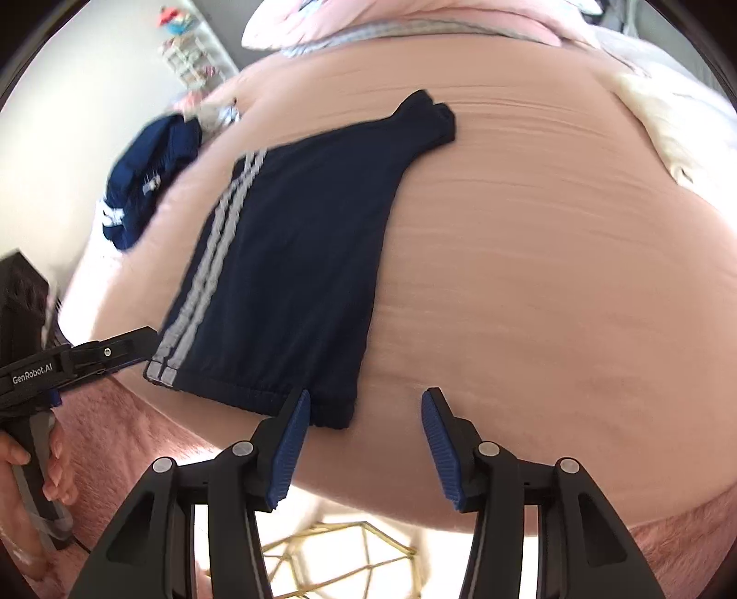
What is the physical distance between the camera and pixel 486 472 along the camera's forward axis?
6.8cm

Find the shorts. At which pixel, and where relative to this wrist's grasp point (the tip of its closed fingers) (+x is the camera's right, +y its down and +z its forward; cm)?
(295, 257), offset (-4.7, -7.3, 3.9)

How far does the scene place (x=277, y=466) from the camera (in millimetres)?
71

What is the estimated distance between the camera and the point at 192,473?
2.46 inches

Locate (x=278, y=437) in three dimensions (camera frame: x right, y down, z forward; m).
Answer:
(-0.028, 0.038, 0.081)

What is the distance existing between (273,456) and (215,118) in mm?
630

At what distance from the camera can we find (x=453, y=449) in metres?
0.08

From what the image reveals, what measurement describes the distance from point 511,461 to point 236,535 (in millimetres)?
75

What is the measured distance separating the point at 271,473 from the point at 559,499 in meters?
0.08

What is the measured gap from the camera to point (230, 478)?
0.196 feet

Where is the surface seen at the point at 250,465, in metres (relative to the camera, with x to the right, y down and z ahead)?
(-0.034, 0.042, 0.068)

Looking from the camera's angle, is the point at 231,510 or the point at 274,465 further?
the point at 274,465

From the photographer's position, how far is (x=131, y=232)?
0.32m

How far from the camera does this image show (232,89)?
64.7cm

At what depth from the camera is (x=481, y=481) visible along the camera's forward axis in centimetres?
6.6

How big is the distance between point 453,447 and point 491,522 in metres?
0.03
